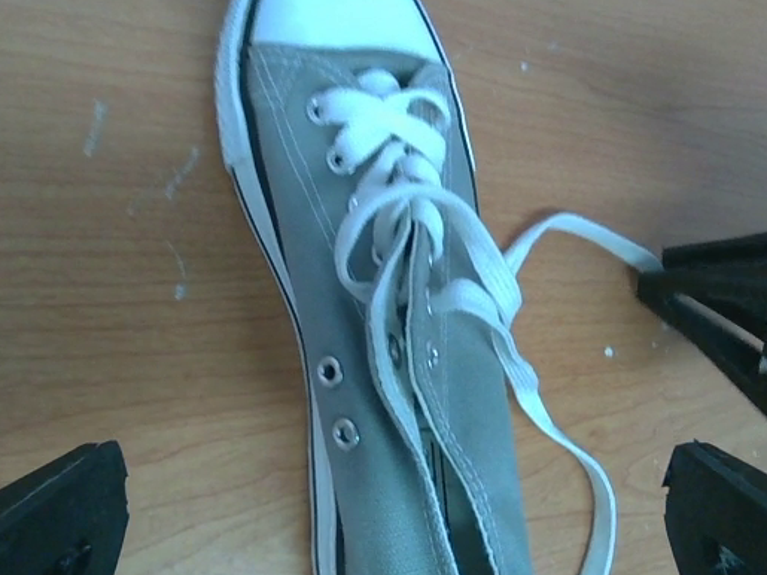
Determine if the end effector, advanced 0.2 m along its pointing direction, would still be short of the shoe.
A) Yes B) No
B) No
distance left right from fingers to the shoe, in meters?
left 0.014 m
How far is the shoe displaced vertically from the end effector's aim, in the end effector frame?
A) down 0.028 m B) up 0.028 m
B) up 0.028 m
